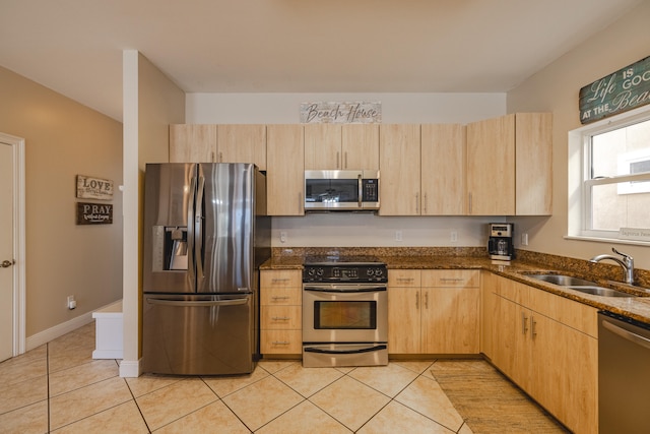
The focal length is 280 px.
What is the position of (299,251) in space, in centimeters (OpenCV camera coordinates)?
(-29, 39, 314)

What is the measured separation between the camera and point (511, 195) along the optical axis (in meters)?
2.54

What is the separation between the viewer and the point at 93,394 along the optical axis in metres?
2.08

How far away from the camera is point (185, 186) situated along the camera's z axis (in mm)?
2258

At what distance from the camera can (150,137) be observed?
2.49 meters

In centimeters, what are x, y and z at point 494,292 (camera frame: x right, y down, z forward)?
(145, 64, 236)

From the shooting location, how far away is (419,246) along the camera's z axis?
315cm

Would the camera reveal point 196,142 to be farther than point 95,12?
Yes

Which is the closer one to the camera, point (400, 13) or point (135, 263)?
point (400, 13)

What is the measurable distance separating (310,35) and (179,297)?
7.68ft

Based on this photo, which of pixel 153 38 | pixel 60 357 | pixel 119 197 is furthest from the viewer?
pixel 119 197

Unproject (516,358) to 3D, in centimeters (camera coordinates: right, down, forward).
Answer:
(145, 107, 209)

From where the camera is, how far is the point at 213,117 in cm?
312

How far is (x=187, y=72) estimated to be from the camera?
8.83 ft

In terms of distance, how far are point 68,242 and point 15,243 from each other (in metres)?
0.55

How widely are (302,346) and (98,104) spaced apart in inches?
147

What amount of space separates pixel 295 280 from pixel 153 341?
125cm

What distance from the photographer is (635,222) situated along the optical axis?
1.95 metres

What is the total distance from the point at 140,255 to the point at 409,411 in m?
2.40

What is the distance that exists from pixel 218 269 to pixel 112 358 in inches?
58.5

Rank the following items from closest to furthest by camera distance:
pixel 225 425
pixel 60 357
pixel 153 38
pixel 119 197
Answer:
pixel 225 425 → pixel 153 38 → pixel 60 357 → pixel 119 197

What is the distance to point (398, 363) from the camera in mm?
2527
